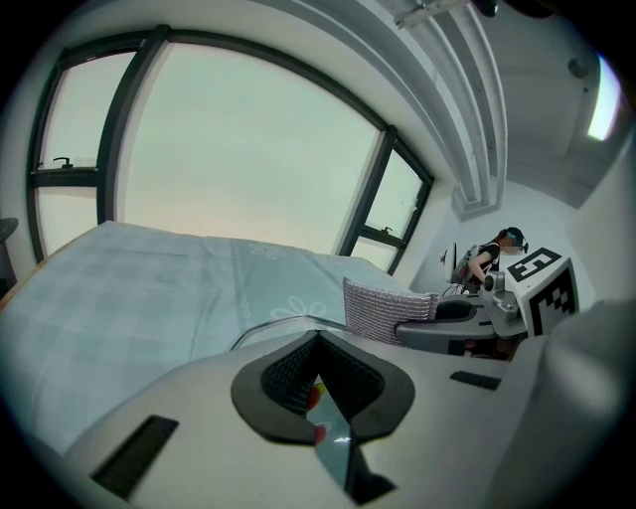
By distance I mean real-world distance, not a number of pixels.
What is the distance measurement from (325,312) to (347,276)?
0.268 m

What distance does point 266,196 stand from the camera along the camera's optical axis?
0.844m

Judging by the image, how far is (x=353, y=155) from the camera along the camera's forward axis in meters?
0.963

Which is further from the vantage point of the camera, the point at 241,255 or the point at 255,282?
the point at 241,255

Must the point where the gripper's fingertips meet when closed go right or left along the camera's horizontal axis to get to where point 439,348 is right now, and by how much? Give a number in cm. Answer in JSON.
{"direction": "right", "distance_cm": 11.1}

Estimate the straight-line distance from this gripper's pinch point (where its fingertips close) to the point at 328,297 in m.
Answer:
0.315

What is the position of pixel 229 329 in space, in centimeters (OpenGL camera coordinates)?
(-15.0, -12.6, -21.9)

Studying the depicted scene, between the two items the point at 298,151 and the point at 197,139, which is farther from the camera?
the point at 298,151

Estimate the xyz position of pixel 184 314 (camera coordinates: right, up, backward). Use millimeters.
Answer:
(-232, -104, -201)

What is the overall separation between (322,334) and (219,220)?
92.7cm

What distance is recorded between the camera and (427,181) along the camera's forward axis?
1342mm

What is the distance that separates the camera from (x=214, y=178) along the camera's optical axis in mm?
668

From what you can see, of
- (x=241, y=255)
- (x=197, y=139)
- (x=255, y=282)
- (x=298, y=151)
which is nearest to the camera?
(x=255, y=282)

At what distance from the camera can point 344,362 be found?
0.238ft

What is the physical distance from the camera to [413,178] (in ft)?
4.262

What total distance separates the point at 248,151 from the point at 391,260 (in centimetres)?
176.9

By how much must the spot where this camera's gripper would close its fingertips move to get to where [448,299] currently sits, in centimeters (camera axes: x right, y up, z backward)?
(16.3, -0.5, -4.5)

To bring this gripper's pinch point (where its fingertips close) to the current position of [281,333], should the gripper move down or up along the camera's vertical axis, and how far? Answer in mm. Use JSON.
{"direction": "down", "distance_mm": 90}

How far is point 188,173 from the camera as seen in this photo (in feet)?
1.936

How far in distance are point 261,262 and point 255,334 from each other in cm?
27.7

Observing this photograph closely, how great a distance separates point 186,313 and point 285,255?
0.411 metres

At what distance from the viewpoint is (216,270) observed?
34.6 centimetres

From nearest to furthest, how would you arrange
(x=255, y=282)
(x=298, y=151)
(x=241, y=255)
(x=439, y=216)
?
1. (x=255, y=282)
2. (x=241, y=255)
3. (x=298, y=151)
4. (x=439, y=216)

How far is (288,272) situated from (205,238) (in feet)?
1.149

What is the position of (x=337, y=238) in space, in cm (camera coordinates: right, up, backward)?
(16.2, 14.0, -122.1)

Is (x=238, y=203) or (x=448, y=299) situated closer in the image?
(x=448, y=299)

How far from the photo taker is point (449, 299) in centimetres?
15.4
